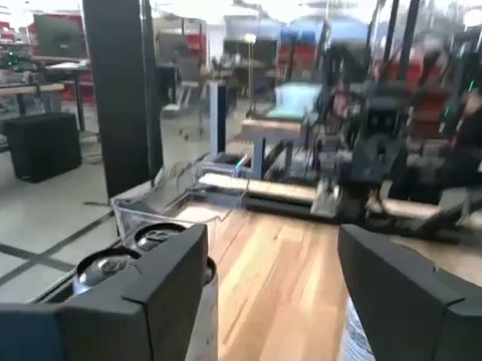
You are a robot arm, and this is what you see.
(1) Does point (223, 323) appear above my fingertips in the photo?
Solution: No.
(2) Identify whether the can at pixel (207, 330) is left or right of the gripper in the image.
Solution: Left, that's it.
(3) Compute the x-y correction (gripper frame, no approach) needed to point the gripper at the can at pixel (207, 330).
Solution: It's 44 mm to the left and 146 mm down.
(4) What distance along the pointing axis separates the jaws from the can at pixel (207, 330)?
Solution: 110 mm in the pointing direction.
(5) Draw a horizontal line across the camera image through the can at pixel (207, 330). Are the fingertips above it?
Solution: Yes.
